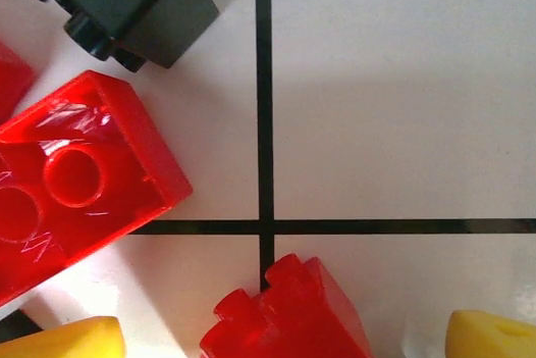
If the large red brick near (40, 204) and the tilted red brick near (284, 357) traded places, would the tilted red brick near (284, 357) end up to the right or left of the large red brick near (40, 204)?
left
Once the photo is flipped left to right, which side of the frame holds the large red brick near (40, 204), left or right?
right
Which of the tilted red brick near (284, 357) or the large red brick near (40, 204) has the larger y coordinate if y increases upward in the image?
the large red brick
